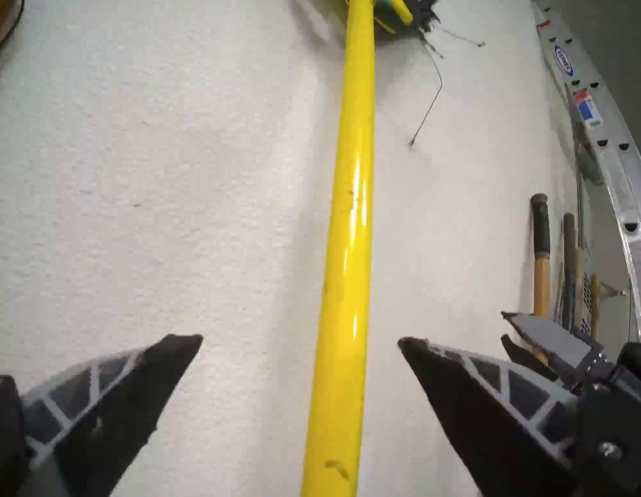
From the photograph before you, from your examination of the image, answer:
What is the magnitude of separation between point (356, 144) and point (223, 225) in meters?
0.13

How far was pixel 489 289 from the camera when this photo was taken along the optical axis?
1.903 feet

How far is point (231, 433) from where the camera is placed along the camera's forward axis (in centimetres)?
24.6

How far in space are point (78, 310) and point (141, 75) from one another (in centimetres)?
18.2

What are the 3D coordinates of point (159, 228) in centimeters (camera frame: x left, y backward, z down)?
(12.0, -22.4, -1.5)

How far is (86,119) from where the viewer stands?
195mm

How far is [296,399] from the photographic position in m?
0.29

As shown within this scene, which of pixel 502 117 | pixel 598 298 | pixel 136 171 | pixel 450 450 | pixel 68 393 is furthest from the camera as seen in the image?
pixel 598 298

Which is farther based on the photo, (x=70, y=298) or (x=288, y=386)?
(x=288, y=386)

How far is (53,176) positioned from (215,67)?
0.533ft

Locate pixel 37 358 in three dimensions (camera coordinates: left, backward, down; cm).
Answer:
(18.2, -16.5, 7.0)

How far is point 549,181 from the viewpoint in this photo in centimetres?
91.8

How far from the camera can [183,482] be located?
216 millimetres

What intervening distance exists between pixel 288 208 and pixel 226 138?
84 mm

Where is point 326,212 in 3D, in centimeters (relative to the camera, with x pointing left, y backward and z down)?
(-0.8, -33.1, -3.8)

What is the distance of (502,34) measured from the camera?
80.7 centimetres

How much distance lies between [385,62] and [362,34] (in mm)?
186

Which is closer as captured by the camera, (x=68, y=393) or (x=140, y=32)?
(x=68, y=393)

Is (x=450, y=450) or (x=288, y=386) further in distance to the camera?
(x=450, y=450)

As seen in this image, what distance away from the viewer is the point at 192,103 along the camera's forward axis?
0.25 m

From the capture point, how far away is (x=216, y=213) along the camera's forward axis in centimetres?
25.4

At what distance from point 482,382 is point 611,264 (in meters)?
3.20

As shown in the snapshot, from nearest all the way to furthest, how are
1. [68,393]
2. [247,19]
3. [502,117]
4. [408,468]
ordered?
1. [68,393]
2. [247,19]
3. [408,468]
4. [502,117]
